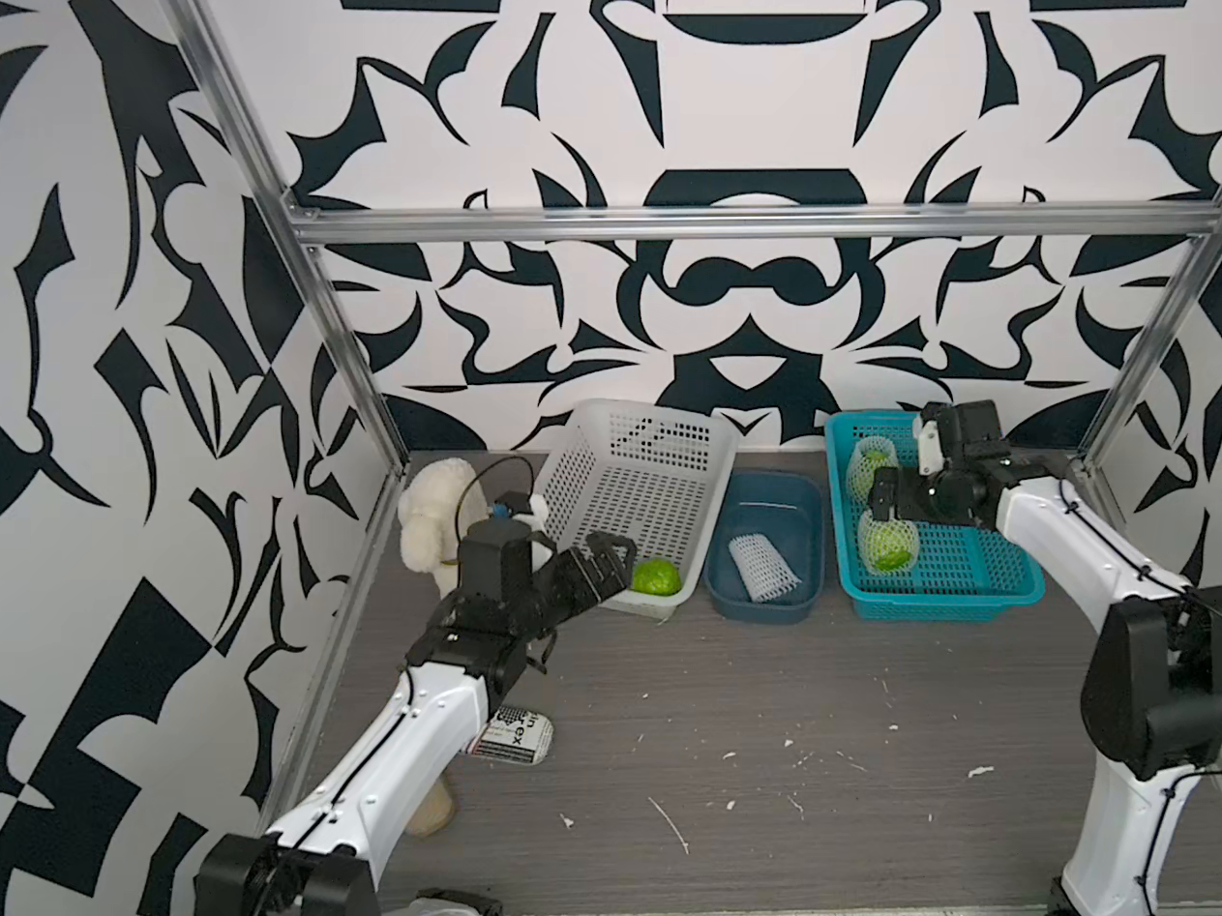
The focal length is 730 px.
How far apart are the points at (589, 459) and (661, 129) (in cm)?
49.1
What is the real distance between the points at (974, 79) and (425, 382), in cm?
86.1
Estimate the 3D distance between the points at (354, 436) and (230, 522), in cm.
32.1
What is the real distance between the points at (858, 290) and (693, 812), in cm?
73.7
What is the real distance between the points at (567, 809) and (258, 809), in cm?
39.2
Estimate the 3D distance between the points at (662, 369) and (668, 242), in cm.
20.9
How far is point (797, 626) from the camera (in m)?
1.024
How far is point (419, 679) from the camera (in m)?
0.569
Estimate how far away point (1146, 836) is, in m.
0.590
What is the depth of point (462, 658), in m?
0.595
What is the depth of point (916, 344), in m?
1.126
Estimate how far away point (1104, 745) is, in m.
0.567
